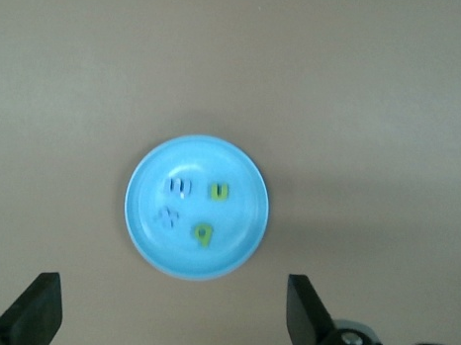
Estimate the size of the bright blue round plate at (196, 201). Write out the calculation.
Physical span: about 20.1 cm
Opposite edges: (196, 135), (196, 279)
Apparent span = 279 - 135 = 144 px
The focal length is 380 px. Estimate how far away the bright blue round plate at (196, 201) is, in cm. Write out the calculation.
Distance = focal length * physical span / apparent span = 380 * 20.1 / 144 = 53.0 cm
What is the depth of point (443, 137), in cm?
56.9
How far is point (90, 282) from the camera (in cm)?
55.7
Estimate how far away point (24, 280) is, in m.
0.553
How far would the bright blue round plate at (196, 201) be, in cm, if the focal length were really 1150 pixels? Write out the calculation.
Distance = focal length * physical span / apparent span = 1150 * 20.1 / 144 = 160.5 cm
